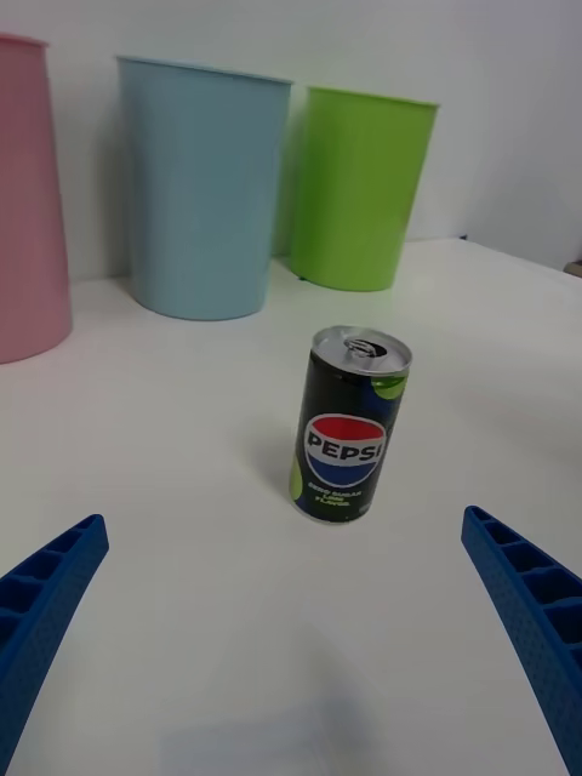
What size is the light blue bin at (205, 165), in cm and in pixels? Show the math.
Actual size ≈ 22.0 cm
Edge pixels: (175, 315), (205, 67)
Size in the image = √((205 - 175)² + (315 - 67)²) = 250 px
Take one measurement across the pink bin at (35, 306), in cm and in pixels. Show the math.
Actual size ≈ 22.4 cm
Edge pixels: (35, 40), (35, 353)
Size in the image = 353 - 40 = 313 px
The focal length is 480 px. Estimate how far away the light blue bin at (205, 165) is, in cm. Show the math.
Distance from the camera = focal length · actual size / size in the image = 480 · 22.0 / 250 = 42.2 cm
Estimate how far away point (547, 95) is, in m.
0.918
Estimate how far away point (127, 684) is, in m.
0.190
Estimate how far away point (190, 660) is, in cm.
20.1
